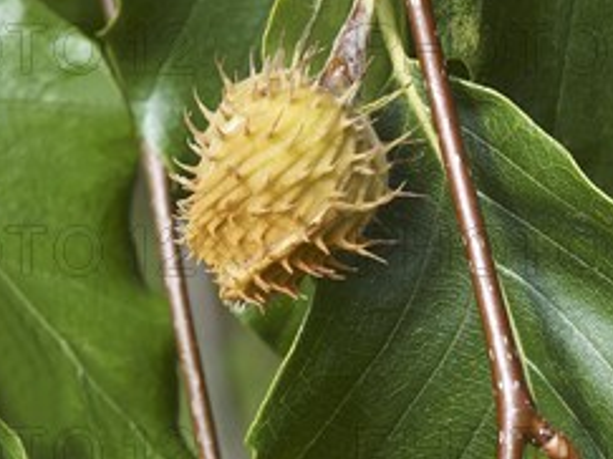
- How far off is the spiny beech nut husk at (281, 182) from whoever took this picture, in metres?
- The camera is 0.314 m from the spiny beech nut husk at (281, 182).
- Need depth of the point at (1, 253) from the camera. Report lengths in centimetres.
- That's 38.0 cm.
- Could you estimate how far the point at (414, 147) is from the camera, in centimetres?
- 33.3 cm, roughly.
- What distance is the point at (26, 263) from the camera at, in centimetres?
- About 38.1 cm.
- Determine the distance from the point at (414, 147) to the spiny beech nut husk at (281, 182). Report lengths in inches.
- Close to 0.9 in.
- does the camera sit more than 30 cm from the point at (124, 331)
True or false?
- true
